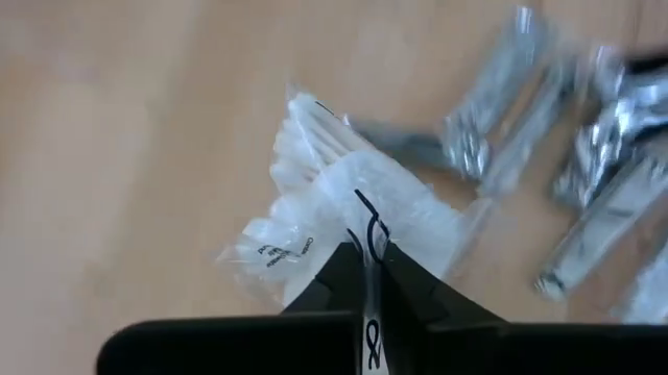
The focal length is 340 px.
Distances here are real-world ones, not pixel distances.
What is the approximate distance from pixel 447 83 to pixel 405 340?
15.4 centimetres

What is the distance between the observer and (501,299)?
0.163m

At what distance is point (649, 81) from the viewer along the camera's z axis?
0.166 m

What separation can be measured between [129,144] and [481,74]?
0.696ft

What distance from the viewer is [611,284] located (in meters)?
0.157

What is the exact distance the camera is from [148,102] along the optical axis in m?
0.212

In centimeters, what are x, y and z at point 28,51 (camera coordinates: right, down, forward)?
(-21.5, -9.7, 23.3)

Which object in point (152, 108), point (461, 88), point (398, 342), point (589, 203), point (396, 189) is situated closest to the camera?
point (398, 342)

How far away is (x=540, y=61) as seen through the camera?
181 millimetres

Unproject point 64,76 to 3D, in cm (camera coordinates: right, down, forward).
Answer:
(-18.4, -7.7, 22.5)

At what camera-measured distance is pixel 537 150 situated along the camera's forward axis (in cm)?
17.3

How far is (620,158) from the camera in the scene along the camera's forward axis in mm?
161

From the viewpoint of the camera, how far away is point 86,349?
18.8 centimetres

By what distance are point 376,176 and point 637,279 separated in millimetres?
135

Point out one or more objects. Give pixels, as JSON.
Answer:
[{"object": "white crinkly packet", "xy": [344, 198]}]

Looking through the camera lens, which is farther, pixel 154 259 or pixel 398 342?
pixel 154 259

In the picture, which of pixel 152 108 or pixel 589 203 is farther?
pixel 152 108

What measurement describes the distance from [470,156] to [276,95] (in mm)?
115
